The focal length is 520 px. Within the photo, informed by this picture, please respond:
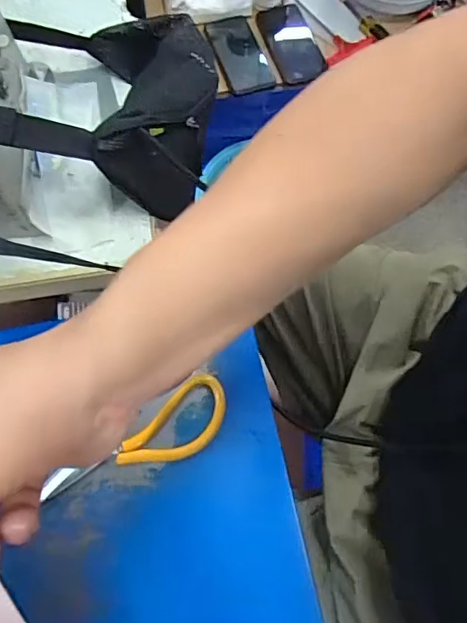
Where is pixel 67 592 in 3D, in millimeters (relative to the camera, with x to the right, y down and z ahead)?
(-133, 220, 443)

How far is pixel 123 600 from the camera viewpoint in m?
0.459

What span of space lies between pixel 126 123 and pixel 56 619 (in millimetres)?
388

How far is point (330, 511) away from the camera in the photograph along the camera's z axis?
1.620 ft

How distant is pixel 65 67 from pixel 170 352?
407mm

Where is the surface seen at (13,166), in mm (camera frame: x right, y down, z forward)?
(-176, -116, 398)

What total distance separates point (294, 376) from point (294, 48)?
0.516 metres

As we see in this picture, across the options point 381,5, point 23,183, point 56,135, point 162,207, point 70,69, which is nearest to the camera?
point 56,135

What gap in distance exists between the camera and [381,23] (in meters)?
0.806

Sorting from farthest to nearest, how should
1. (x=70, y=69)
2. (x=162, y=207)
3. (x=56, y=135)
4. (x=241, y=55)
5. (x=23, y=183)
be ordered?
1. (x=241, y=55)
2. (x=70, y=69)
3. (x=162, y=207)
4. (x=23, y=183)
5. (x=56, y=135)

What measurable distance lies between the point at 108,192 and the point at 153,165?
0.209 feet

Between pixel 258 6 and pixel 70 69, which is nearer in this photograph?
pixel 70 69

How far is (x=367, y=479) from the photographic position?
502mm

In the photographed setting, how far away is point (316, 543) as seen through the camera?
1.704ft

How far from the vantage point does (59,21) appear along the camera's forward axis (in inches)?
20.43

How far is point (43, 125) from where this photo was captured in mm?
352

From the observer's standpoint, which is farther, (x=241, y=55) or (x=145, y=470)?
(x=241, y=55)

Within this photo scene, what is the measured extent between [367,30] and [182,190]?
56.7cm

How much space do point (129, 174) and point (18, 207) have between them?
0.306ft

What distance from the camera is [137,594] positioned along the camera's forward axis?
465mm

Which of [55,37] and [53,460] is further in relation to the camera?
[55,37]

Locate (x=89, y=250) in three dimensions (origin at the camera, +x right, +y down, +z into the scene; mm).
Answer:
(-127, -55, 448)

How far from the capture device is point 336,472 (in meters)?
0.508
